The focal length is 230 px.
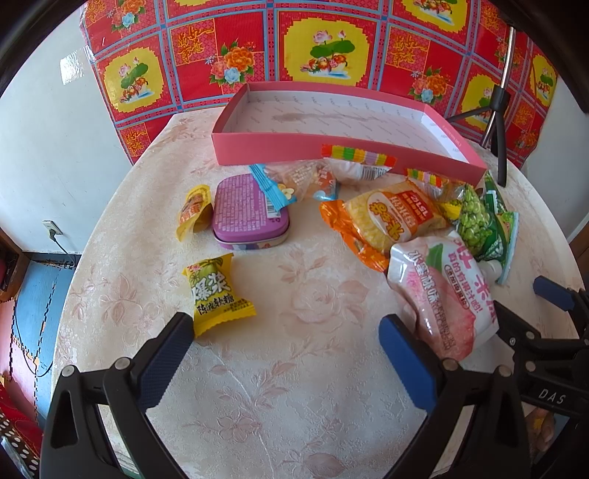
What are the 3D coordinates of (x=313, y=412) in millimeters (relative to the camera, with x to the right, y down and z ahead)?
(14, 77, 87)

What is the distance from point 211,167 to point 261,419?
7.58 inches

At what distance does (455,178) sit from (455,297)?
0.16 m

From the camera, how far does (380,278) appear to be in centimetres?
12.7

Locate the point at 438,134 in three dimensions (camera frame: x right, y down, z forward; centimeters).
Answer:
(21.9, -16.8, 23.6)

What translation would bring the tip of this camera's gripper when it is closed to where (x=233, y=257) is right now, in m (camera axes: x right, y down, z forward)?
(-0.031, -0.031, 0.003)

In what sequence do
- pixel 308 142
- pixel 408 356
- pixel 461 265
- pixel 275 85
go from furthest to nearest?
1. pixel 275 85
2. pixel 308 142
3. pixel 461 265
4. pixel 408 356

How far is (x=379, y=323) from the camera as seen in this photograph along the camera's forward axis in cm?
10.5

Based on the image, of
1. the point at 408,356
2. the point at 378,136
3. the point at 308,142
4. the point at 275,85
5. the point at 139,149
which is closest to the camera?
the point at 408,356

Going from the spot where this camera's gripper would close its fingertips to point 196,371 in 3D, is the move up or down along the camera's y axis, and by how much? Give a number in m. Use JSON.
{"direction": "down", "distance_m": 0.027}

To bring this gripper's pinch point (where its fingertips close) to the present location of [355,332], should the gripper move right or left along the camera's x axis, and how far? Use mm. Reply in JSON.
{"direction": "right", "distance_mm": 37}

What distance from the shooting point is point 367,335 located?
108mm

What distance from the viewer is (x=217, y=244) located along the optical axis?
14.0cm

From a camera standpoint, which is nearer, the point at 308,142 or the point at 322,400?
the point at 322,400

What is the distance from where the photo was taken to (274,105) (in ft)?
0.86

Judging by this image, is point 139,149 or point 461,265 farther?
point 139,149

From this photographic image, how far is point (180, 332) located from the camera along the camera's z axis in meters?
0.09

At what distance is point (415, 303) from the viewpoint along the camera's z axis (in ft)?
0.31

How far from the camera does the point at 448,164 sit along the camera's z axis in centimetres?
16.2

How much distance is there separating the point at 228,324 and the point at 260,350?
0.02 meters

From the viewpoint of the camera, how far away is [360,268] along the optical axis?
13.1 cm

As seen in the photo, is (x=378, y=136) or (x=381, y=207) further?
(x=378, y=136)

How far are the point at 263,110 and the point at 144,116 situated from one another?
0.694 ft

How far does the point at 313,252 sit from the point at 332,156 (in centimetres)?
6.6

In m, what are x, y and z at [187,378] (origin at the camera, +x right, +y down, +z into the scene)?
(-0.050, 0.065, 0.094)

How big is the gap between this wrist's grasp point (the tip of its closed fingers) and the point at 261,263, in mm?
31

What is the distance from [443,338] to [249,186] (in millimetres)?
144
